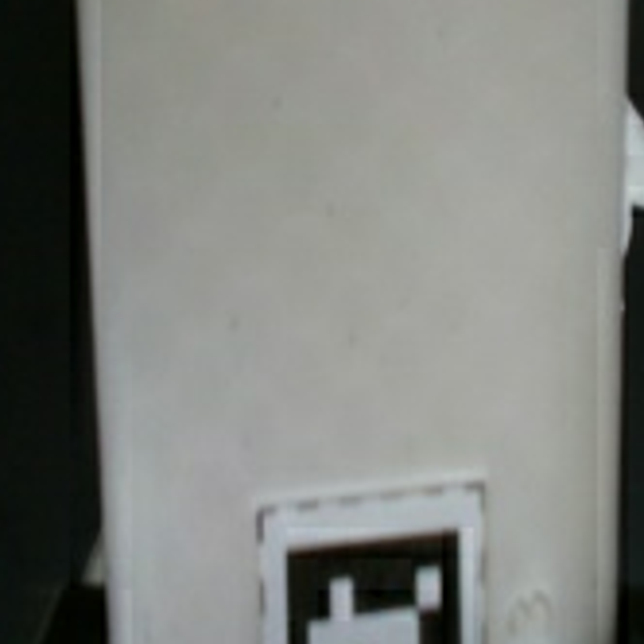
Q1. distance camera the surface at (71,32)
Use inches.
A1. approx. 8.6in

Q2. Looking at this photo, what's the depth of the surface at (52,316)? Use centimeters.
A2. approx. 22.9cm

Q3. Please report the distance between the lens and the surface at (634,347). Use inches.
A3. approx. 9.8in

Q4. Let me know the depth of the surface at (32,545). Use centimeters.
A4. approx. 23.8cm

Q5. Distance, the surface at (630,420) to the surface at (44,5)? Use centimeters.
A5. approx. 24.3cm

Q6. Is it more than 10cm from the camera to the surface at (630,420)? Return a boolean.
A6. true

